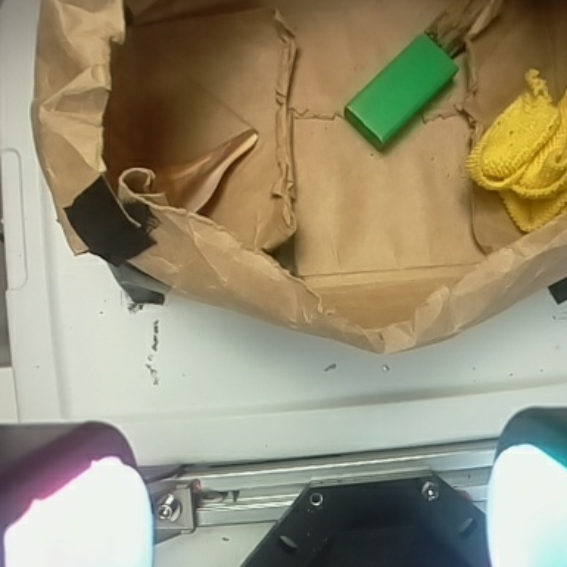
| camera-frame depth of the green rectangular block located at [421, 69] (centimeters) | 25.9 |
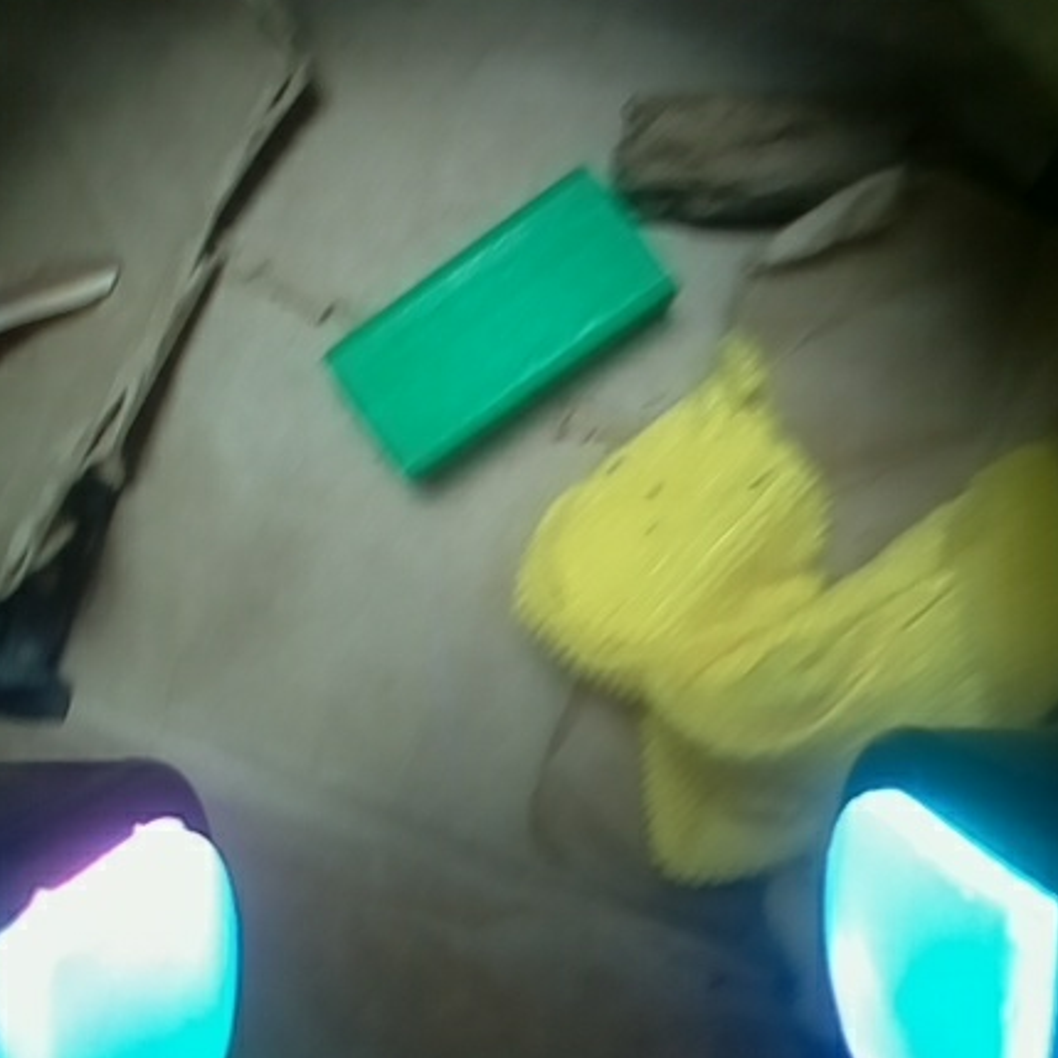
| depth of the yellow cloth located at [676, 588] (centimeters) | 13.8 |
